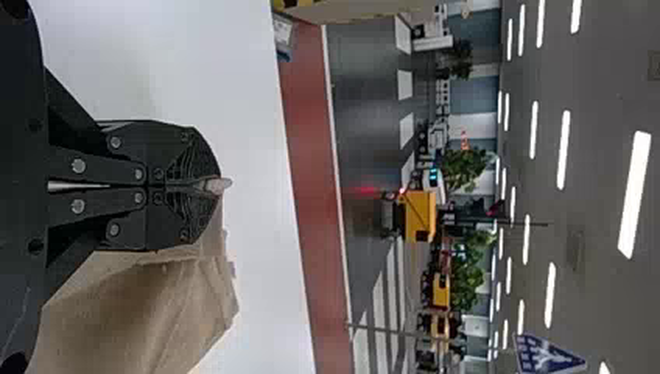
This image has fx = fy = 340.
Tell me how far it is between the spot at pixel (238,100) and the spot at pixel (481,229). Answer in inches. ~545.2 in
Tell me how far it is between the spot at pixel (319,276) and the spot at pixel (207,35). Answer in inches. ~101.0 in
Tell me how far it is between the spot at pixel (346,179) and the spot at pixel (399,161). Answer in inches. ~130.6 in
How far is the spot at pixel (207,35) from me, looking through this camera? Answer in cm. ~37.7 cm
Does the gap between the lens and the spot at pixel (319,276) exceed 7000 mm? no
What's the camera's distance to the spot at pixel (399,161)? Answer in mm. ~6503 mm
